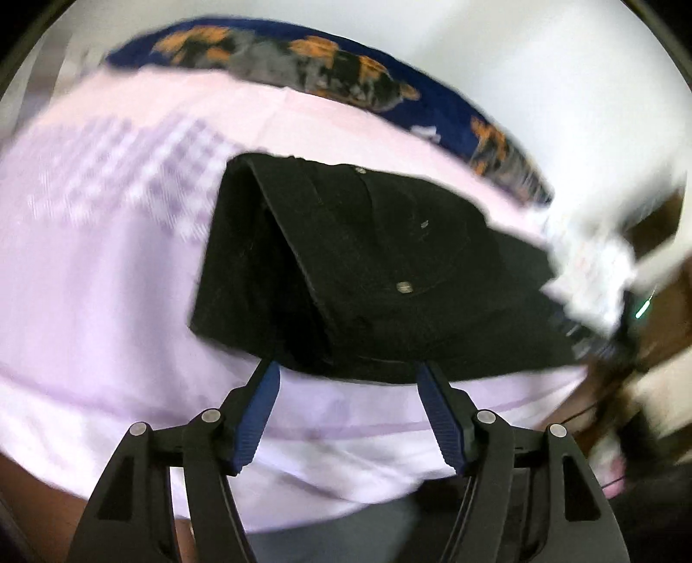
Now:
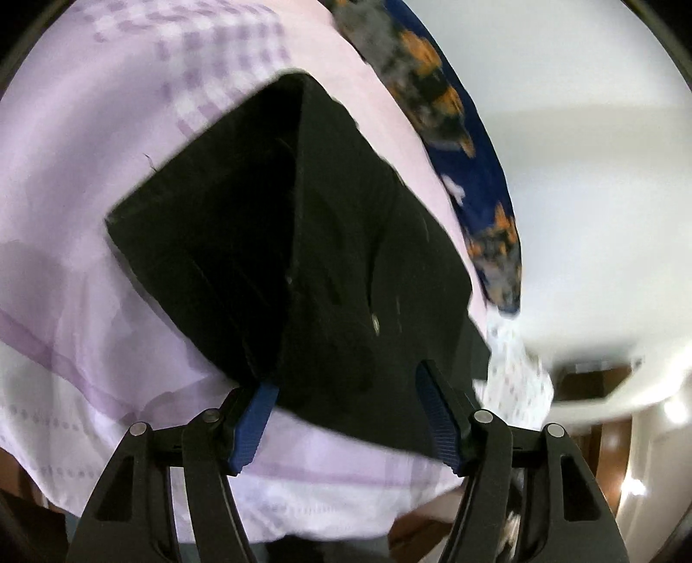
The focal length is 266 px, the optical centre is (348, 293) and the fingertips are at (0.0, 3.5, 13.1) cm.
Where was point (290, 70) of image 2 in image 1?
[232, 153]
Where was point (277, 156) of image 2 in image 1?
[268, 220]
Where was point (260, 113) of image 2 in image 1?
[234, 195]
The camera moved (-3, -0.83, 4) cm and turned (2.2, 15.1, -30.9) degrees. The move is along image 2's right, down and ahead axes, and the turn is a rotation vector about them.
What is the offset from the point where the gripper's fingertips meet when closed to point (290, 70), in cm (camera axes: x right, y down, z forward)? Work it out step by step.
Same point in image 1: (232, 153)
Lens distortion: too large to triangulate
Depth by eye: about 15.0 cm
Right of the camera: about -4.5 cm
Down from the camera: about -17.4 cm
From the fingertips = (right, down, depth) - fingertips = (-4.5, -17.4, 15.0) - (0.0, 3.5, 13.1) = (-4.5, -20.9, 1.9) cm
Between the fingers? no
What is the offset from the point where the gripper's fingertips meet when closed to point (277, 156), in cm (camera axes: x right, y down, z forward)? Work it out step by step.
Same point in image 1: (268, 220)
Lens distortion: too large to triangulate
Depth by eye: about 11.7 cm
Right of the camera: about -3.6 cm
Down from the camera: about -6.8 cm
From the fingertips = (right, down, depth) - fingertips = (-3.6, -6.8, 11.7) - (0.0, 3.5, 13.1) = (-3.6, -10.3, -1.4) cm
Between the fingers? no
